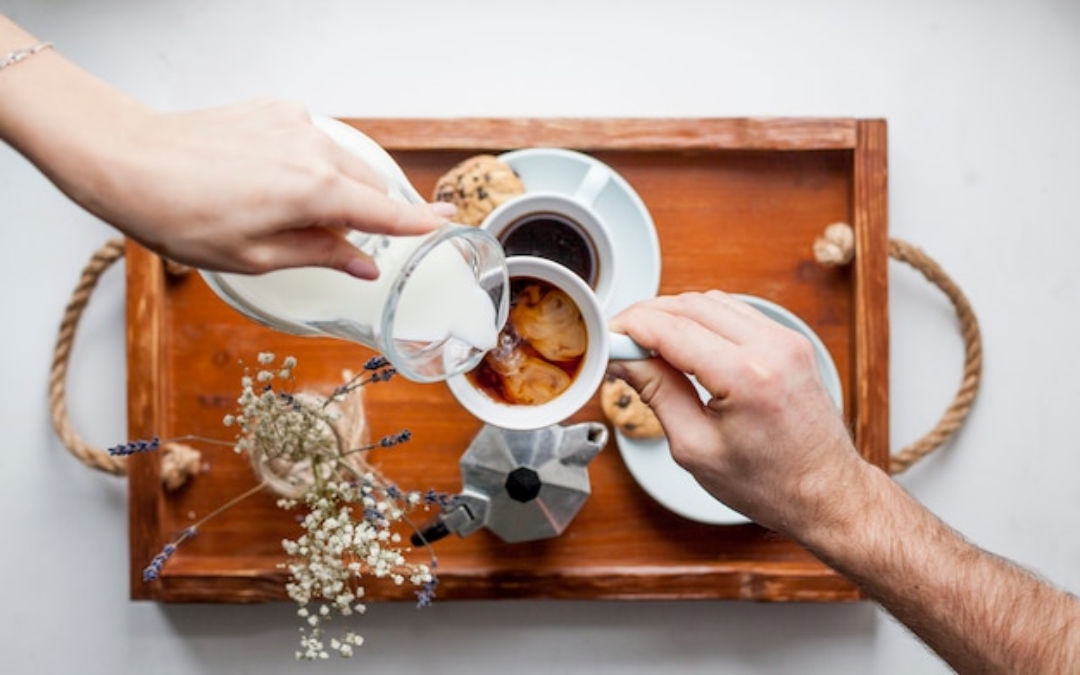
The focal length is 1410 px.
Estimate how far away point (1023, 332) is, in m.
1.006
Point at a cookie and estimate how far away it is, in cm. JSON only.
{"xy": [478, 187], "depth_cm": 89.7}
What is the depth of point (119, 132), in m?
0.644
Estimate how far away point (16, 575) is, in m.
1.002
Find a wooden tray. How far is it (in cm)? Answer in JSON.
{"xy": [620, 529], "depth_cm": 94.0}
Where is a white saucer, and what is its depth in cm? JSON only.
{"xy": [680, 479], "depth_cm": 92.5}
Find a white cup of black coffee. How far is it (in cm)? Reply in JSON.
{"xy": [558, 235], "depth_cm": 89.9}
